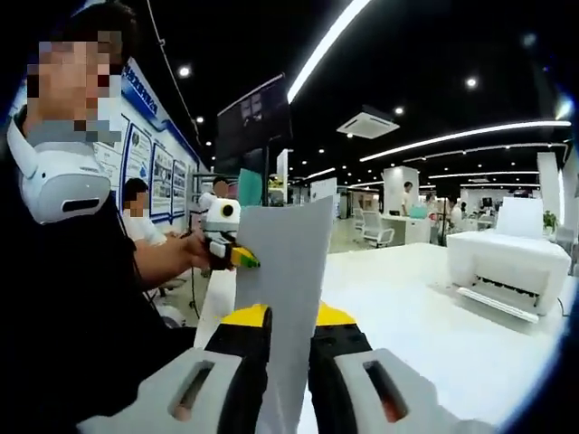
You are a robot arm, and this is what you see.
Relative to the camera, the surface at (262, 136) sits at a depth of 35 in.
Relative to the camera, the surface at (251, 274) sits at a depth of 11 in.
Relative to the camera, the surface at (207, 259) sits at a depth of 14 in.
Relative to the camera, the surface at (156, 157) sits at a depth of 88 in.
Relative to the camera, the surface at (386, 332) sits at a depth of 10 in.
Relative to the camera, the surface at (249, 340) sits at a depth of 3 in.
